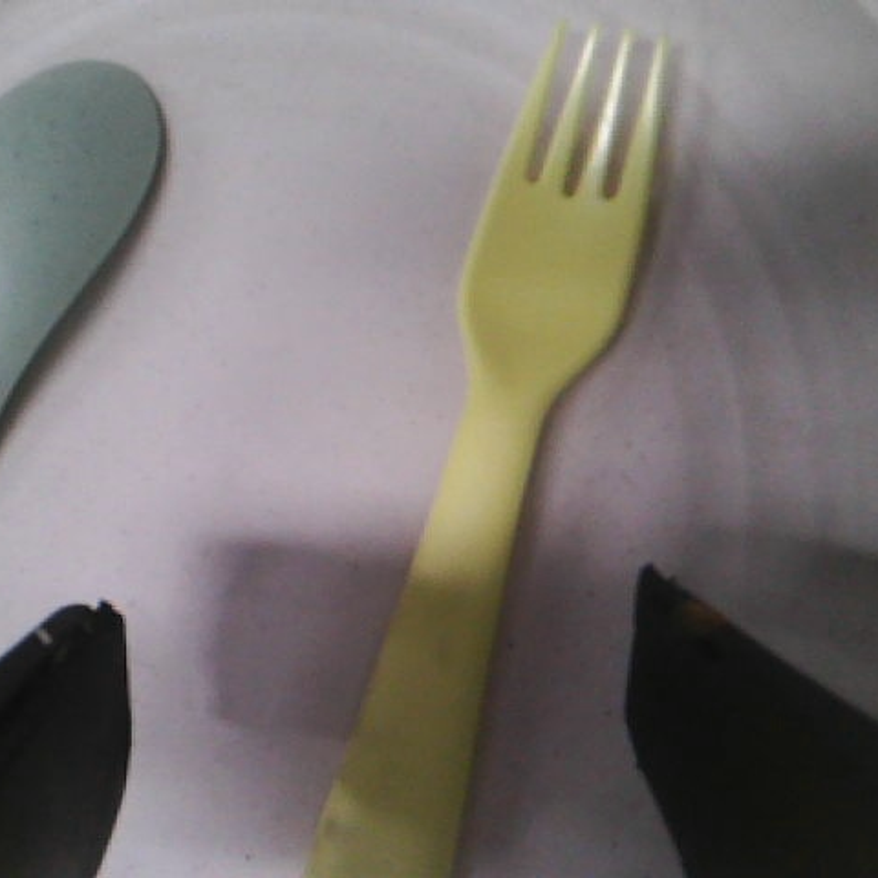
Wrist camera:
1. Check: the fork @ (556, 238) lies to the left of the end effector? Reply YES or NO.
NO.
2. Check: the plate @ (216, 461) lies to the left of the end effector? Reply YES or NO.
YES.
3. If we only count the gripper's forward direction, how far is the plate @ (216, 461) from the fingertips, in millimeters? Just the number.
45
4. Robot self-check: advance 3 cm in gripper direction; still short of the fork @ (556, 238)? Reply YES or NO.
YES.
